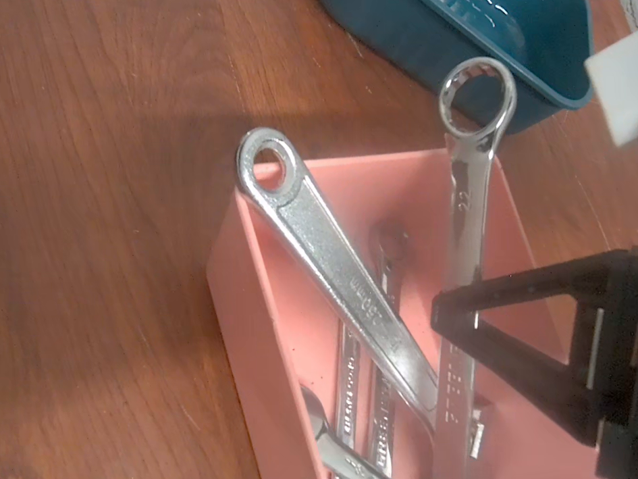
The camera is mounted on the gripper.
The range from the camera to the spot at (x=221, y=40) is 11.7 inches.
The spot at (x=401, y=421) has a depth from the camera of 10.5 inches.
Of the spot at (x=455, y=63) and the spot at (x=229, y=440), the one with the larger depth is the spot at (x=455, y=63).
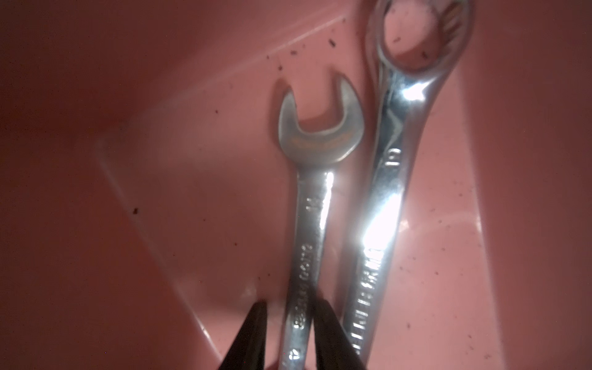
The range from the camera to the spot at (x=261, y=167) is 3.3 inches.
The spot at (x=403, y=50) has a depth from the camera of 2.7 inches.
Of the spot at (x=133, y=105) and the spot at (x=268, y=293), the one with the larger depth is the spot at (x=268, y=293).
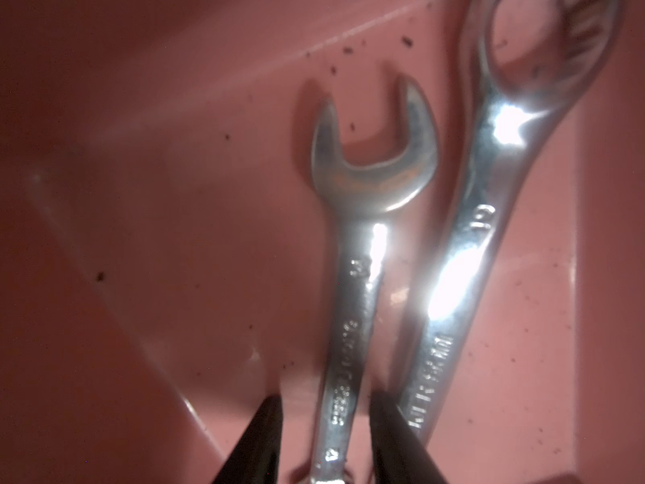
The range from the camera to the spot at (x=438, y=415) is 3.7 inches.
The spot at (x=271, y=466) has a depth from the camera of 3.0 inches.
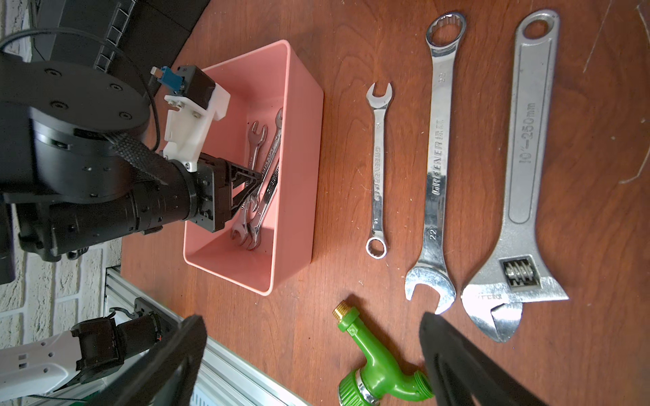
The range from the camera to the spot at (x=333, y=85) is 11.1 inches.
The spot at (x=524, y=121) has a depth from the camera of 7.1 inches.
